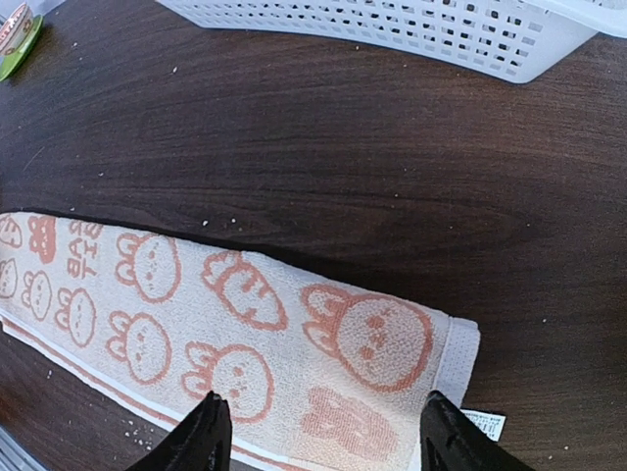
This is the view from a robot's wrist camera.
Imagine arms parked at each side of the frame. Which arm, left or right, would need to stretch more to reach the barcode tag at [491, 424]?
left
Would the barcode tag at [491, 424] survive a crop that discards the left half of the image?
yes
